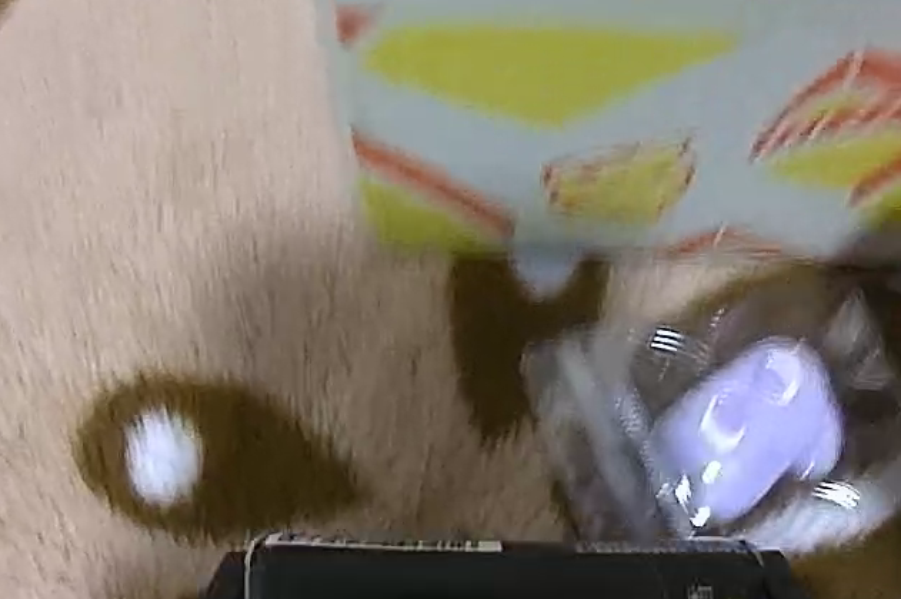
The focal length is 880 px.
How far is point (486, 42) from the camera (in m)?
0.146
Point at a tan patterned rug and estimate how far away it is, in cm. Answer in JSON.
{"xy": [20, 226], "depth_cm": 20.1}
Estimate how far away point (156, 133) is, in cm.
20.8
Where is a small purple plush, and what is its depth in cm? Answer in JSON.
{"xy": [767, 418], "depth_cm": 18.4}
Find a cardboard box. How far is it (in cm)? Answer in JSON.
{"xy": [600, 19], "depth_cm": 14.1}
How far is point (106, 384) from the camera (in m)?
0.182
